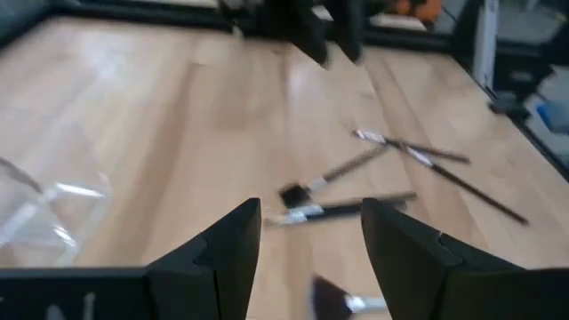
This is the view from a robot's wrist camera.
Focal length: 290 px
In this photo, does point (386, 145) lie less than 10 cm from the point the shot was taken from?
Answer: No.
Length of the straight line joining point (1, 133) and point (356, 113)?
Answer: The direct distance between point (1, 133) and point (356, 113) works out to 397 mm.
